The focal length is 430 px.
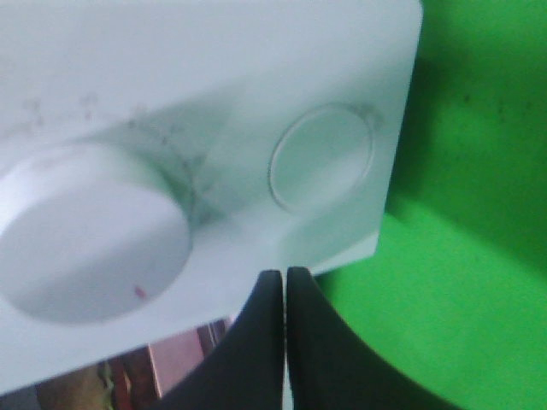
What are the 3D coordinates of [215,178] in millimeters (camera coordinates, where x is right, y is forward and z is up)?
(-14, 102, 3)

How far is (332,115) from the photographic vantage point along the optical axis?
0.109 m

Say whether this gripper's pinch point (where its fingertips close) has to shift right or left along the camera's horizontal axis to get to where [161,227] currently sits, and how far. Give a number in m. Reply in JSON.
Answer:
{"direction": "left", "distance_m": 0.022}

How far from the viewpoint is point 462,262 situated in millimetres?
138

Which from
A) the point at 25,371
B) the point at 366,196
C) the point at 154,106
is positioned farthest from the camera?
the point at 366,196

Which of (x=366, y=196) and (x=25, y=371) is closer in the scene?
(x=25, y=371)

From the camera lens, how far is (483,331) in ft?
0.448

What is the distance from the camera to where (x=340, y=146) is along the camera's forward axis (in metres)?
0.115

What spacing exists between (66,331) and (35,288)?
34mm

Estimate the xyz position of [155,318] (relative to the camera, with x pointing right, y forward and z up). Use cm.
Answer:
(-3.3, 11.8, -3.5)

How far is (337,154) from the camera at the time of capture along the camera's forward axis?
116 mm

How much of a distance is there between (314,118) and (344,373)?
0.197 ft

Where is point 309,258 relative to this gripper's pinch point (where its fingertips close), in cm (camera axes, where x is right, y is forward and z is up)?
(1.1, 1.4, 1.0)

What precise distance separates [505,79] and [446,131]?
24 mm

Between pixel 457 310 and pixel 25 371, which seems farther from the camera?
pixel 457 310

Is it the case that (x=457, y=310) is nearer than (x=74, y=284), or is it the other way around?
(x=74, y=284)

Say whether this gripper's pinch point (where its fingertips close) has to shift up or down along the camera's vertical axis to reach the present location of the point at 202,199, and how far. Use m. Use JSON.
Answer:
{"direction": "up", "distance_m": 0.029}

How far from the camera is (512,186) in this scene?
117 millimetres

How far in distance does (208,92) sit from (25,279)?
0.050m

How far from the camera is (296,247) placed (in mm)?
128

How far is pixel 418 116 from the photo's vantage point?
5.58 inches

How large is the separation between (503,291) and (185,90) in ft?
0.348

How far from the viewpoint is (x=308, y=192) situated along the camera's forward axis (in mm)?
119

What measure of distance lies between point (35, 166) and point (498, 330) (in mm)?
132

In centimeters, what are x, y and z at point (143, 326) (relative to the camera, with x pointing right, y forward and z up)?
(-3.6, 11.8, -3.8)

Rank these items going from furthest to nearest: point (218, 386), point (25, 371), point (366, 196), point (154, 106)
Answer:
point (366, 196)
point (25, 371)
point (154, 106)
point (218, 386)

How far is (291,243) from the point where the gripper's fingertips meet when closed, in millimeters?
17
